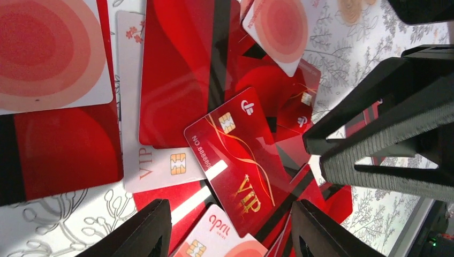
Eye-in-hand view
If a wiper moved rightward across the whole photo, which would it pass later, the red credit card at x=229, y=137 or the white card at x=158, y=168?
the red credit card
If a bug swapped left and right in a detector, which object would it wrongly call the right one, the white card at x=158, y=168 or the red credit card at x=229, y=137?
the white card
